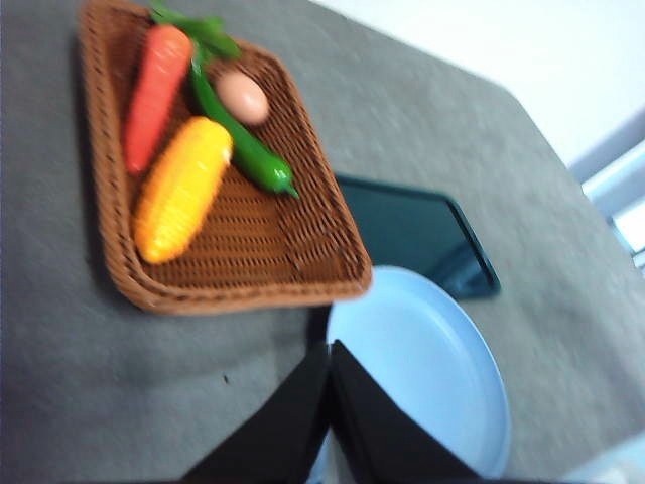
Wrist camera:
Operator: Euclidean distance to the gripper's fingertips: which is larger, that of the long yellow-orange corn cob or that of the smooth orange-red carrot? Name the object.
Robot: The smooth orange-red carrot
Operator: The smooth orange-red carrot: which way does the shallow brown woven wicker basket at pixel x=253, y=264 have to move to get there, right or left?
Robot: Left
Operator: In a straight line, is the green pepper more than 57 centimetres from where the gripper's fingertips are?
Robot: No
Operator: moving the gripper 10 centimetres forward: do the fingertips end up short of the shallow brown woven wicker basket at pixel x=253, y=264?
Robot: Yes
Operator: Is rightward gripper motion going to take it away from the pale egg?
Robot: Yes
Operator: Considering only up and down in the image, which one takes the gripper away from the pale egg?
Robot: Down
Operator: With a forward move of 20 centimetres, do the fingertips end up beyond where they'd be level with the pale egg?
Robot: No
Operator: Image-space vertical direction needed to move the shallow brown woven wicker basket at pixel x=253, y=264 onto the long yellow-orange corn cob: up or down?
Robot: Up
